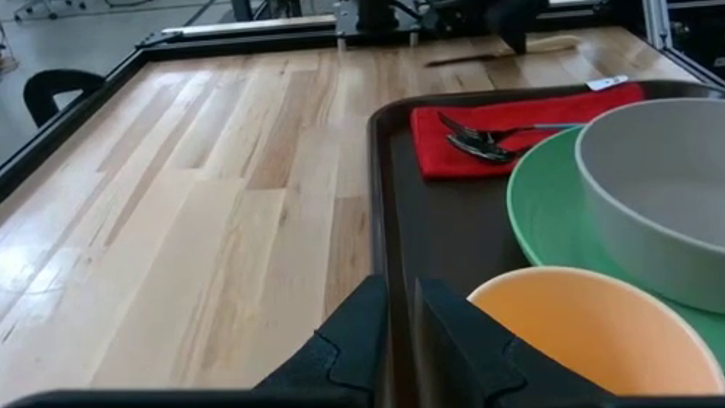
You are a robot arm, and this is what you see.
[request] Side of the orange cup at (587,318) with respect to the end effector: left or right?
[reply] For the orange cup at (587,318), it's right.
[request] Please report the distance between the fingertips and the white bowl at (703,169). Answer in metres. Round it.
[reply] About 0.33 m straight-line.
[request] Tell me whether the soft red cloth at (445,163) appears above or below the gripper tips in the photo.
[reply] The soft red cloth at (445,163) appears above the gripper tips in the photo.
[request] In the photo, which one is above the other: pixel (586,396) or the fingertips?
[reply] The fingertips appear above pixel (586,396) in the photo.
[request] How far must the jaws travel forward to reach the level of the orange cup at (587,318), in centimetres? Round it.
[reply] Estimated 7 cm.
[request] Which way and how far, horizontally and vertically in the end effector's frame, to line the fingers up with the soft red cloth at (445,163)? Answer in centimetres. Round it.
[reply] Go 6 cm right and 4 cm down.
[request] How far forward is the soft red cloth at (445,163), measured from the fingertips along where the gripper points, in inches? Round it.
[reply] Around 12 in forward.
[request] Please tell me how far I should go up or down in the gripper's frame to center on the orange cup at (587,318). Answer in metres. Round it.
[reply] Move 0.05 m down.
